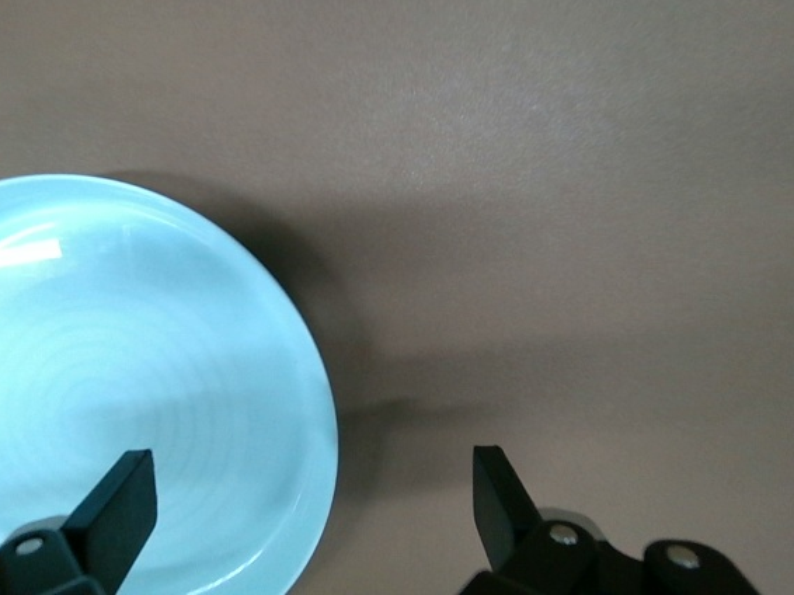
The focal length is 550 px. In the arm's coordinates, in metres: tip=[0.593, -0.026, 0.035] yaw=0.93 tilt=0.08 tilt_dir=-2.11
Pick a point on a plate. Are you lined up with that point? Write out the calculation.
Plate: at (83, 322)
Where the gripper would land: (325, 416)
Offset right in the image: about -0.093 m
Offset up in the image: about 0.032 m
Image right, in the arm's axes = (cos(yaw), sin(yaw)) = (cos(0.93), sin(0.93)) = (0.598, 0.802)
Image up, in the arm's axes = (-sin(yaw), cos(yaw)) = (-0.802, 0.598)
Move = offset right * image right + offset up * image up = -0.093 * (0.598, 0.802) + 0.032 * (-0.802, 0.598) = (-0.081, -0.055) m
Goal = tip + move = (0.593, -0.026) + (-0.081, -0.055) = (0.512, -0.081) m
Length of the move = sqrt((-0.081)^2 + (-0.055)^2) = 0.098 m
Lined up (within 0.02 m)? 0.098 >= 0.02, so no
